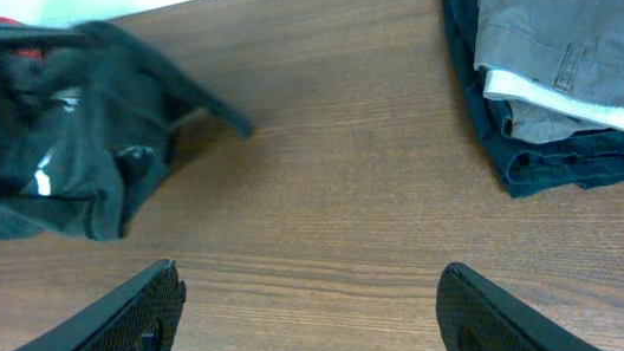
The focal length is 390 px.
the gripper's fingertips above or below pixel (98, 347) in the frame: above
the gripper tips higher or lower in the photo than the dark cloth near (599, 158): lower
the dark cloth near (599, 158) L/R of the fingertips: right
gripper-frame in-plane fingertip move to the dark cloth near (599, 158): right by 0.240 m and down by 0.073 m
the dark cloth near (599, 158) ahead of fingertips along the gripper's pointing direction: 0.211 m
